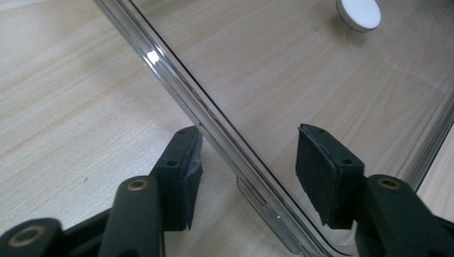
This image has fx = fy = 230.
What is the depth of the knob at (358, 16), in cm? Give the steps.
Physical span ≈ 3.2 cm
Edge pixels: (339, 16), (380, 16)
Span in the image = 380 - 339 = 41 px
Distance from the camera = focal length * physical span / span in the image = 230 * 3.2 / 41 = 18.0 cm
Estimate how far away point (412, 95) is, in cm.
17.3
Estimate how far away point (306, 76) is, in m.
0.16
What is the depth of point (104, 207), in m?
0.10
